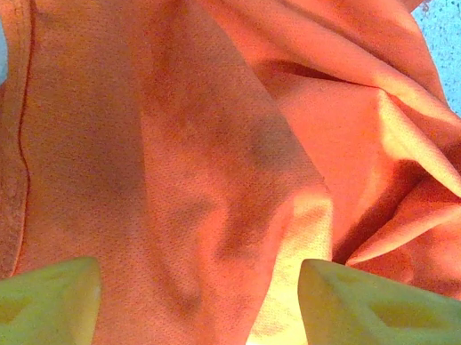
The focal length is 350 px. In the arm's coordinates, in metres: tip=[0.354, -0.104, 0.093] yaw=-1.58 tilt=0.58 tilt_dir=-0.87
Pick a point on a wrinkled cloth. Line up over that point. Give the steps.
Wrinkled cloth: pixel (203, 115)
Going straight down, the gripper lands at: (139, 219)
Offset right in the image ≈ 0.031 m
Offset up in the image ≈ 0.043 m
Image right, in the arm's axes = (cos(yaw), sin(yaw)) = (cos(-1.58), sin(-1.58)) = (-0.009, -1.000)
Image up, in the arm's axes = (-sin(yaw), cos(yaw)) = (1.000, -0.009)
Move = offset right × image right + offset up × image up = 0.031 × (-0.009, -1.000) + 0.043 × (1.000, -0.009) = (0.043, -0.031) m
New position = tip + move = (0.354, -0.104) + (0.043, -0.031) = (0.397, -0.135) m
Length of the move = √(0.043² + (-0.031)²) = 0.053 m
Lined up to begin with (within 0.02 m)? 0.053 ≥ 0.02, so no
